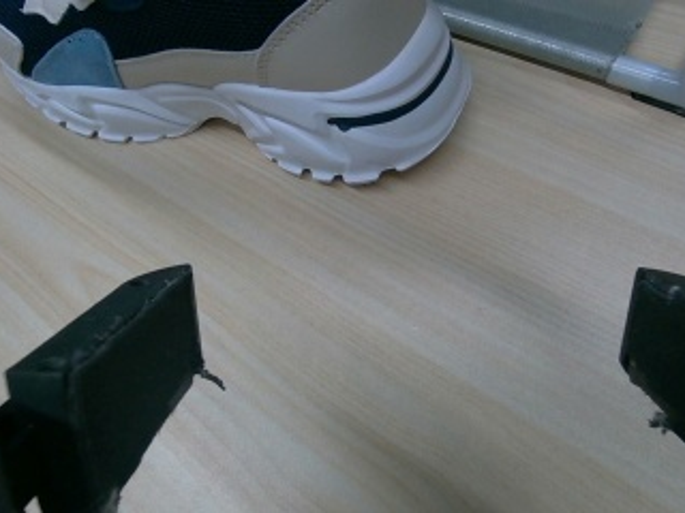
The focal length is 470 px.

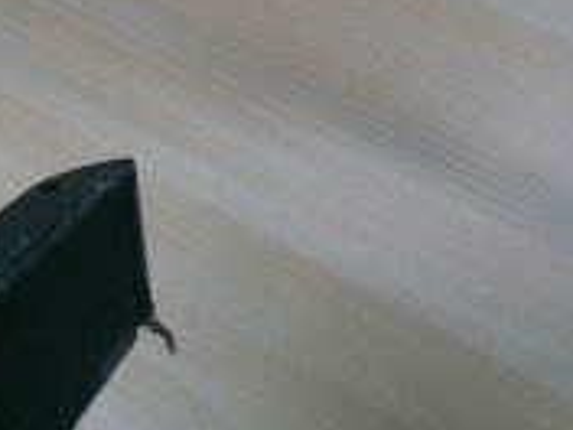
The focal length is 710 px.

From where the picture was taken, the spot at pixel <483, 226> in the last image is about 16 cm away.
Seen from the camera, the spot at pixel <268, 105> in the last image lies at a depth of 17 cm.
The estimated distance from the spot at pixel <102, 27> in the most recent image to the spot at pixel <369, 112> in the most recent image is 7 cm.
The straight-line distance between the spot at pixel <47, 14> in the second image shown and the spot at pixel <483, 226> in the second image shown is 12 cm.
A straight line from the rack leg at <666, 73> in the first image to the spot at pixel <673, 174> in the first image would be 4 cm long.
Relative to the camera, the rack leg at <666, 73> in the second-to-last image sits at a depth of 17 cm.
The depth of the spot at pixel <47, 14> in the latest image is 19 cm.
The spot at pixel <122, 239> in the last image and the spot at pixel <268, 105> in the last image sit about 9 cm from each other.
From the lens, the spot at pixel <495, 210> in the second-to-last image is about 17 cm away.
